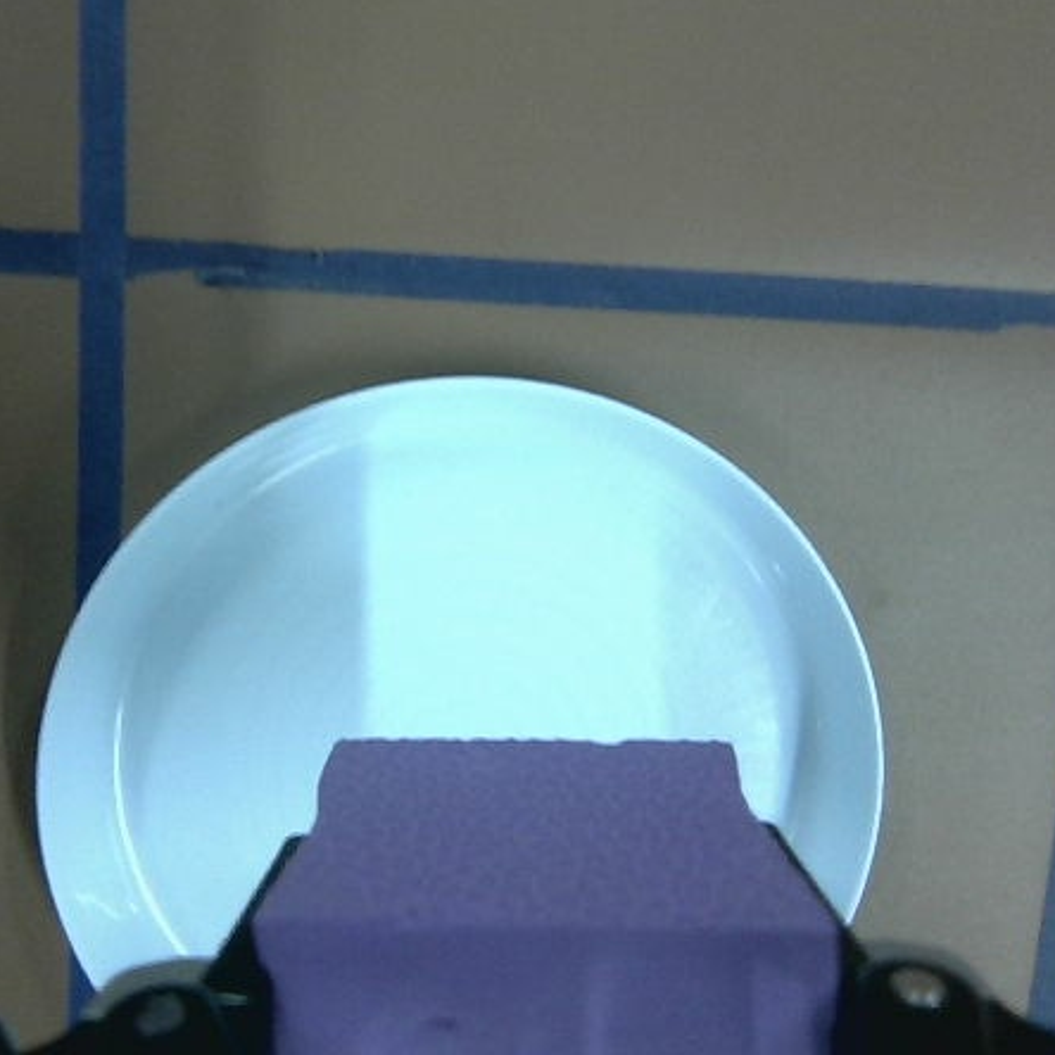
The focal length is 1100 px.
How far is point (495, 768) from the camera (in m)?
0.148
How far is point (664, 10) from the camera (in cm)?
24.1
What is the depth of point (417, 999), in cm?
11.7
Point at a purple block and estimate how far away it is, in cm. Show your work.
Location: (488, 899)
Edges: (267, 898), (818, 898)
Span in the image = 818 - 267 = 551 px
Actual span: about 6.1 cm
Distance = focal length * actual span / span in the image = 1100 * 6.1 / 551 = 12.2 cm
